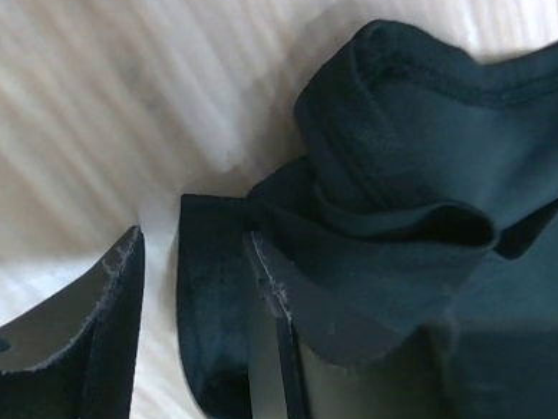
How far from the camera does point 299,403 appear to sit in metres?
0.07

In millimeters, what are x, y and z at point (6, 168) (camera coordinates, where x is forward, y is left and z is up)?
(124, 63, 9)

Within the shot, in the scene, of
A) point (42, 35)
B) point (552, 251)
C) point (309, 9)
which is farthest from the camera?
point (552, 251)

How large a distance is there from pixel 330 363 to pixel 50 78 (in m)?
0.09

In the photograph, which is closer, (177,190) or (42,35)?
(42,35)

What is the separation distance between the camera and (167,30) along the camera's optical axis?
126mm

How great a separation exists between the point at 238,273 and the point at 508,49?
0.341 feet

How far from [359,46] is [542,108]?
0.07 metres

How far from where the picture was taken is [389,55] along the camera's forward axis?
0.15 metres

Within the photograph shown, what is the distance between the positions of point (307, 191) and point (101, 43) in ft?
0.21

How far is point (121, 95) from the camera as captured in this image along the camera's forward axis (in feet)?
0.42

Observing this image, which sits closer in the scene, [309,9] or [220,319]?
[309,9]

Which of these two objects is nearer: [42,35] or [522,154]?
[42,35]

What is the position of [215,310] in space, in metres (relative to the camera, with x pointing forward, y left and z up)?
(0.165, 0.019, -0.029)

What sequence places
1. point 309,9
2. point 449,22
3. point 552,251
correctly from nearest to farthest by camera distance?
point 309,9 → point 449,22 → point 552,251

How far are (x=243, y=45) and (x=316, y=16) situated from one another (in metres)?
0.02

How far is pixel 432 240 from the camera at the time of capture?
6.15 inches

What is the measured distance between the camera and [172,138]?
139mm

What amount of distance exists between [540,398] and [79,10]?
113mm

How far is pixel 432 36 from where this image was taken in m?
0.15

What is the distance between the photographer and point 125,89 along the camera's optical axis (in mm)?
128

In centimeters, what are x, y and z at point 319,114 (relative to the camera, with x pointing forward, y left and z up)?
(14.4, -1.0, 2.4)

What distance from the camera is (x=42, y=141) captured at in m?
0.12
